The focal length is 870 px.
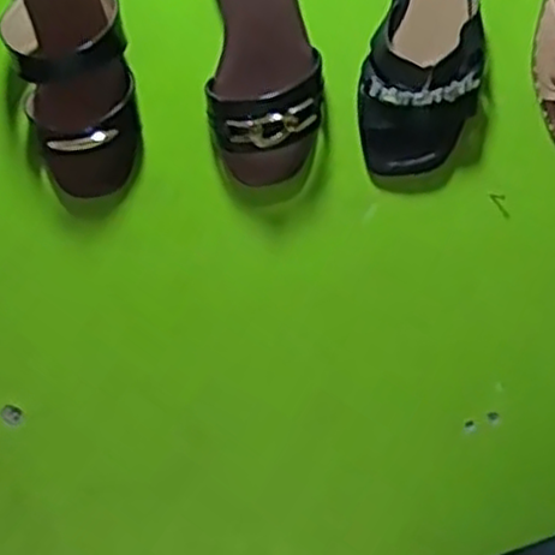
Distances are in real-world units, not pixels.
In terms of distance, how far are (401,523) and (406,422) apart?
0.126 m

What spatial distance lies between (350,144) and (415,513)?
431mm

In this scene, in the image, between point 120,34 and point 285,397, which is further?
point 285,397

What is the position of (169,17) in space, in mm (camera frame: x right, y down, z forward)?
(-82, -198, 654)

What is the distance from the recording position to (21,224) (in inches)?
29.66

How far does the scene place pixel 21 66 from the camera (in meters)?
0.633

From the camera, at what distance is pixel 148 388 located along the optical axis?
87.8 centimetres

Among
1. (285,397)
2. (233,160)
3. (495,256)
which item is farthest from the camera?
(285,397)

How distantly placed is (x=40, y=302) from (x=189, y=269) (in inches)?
5.61

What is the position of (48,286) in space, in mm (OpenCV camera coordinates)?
(-212, 8, 793)

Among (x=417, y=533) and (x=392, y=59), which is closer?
(x=392, y=59)

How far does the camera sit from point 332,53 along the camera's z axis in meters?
0.673

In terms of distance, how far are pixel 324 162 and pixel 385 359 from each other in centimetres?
23.4

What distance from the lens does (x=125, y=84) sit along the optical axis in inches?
26.09

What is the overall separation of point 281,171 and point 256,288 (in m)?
0.145

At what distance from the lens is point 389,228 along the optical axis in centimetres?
79.2

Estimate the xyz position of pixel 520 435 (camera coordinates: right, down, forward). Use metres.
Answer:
(0.246, 0.160, 0.901)

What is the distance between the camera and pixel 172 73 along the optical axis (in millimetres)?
679

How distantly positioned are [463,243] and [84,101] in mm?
367

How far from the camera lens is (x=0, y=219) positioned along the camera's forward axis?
0.749m

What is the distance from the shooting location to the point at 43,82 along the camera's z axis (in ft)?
2.155

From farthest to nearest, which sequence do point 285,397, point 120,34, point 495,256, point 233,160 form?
point 285,397 → point 495,256 → point 233,160 → point 120,34
